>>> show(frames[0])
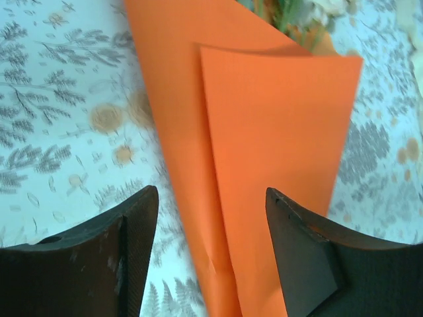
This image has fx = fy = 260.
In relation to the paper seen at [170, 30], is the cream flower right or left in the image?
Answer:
left
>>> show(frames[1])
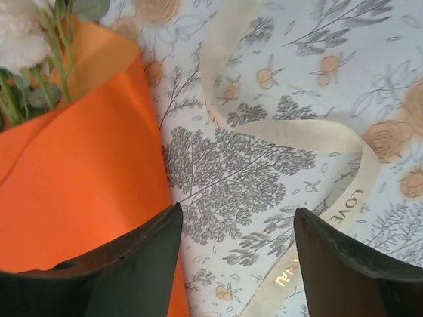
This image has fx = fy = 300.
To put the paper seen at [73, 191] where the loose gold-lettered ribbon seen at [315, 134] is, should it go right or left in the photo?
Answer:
right
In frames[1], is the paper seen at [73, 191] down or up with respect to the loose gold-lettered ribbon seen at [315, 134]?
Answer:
down
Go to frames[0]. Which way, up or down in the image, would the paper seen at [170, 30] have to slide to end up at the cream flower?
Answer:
down
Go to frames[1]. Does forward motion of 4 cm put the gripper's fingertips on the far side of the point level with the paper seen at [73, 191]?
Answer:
no
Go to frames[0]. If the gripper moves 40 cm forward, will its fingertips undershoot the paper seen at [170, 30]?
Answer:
no
